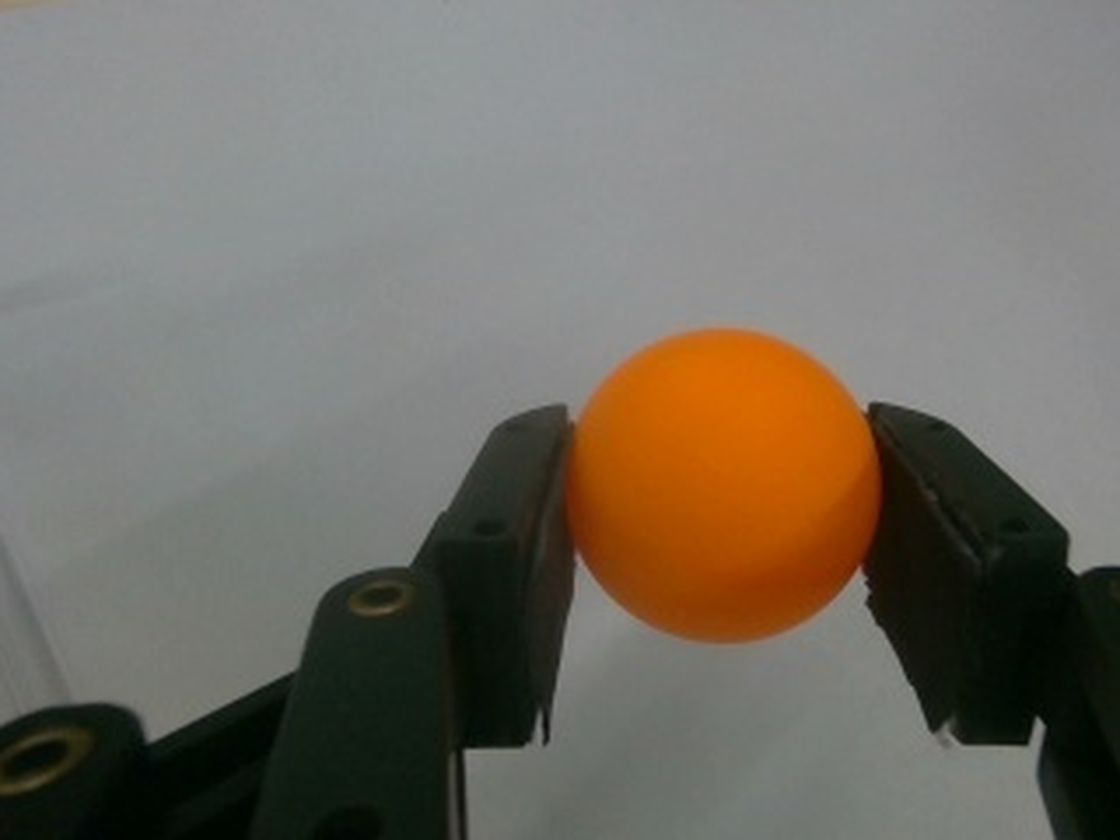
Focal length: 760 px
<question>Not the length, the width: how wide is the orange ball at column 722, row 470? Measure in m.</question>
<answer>0.034 m</answer>
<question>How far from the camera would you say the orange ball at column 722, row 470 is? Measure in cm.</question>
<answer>7.1 cm</answer>
